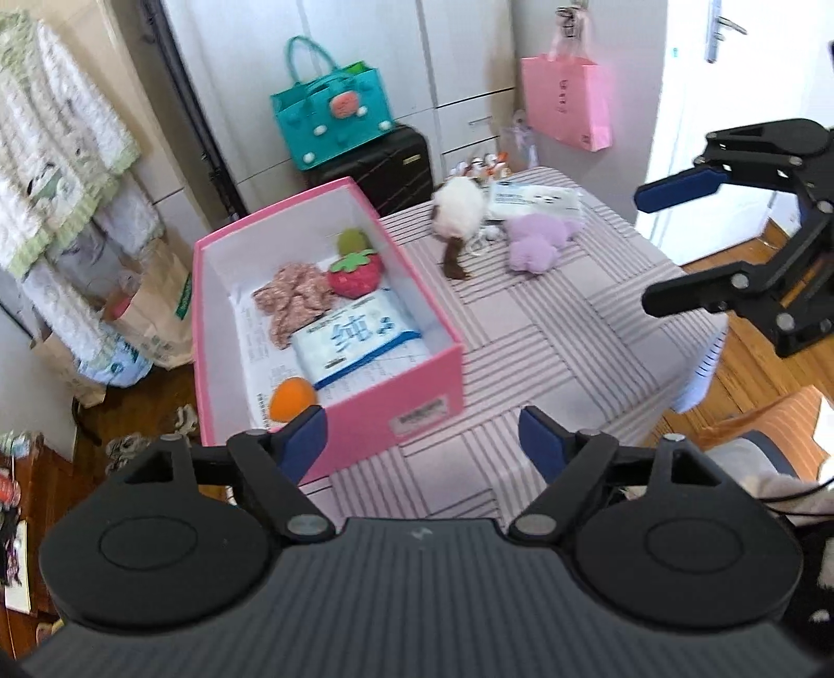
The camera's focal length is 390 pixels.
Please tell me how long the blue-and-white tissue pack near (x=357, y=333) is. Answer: Around 4.8 inches, longest side.
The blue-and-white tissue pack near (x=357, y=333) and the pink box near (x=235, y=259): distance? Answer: Close to 7.5 inches.
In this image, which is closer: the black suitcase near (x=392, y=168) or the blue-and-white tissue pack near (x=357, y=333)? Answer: It looks like the blue-and-white tissue pack is nearer.
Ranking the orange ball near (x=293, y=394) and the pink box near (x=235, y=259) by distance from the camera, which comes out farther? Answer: It's the pink box.
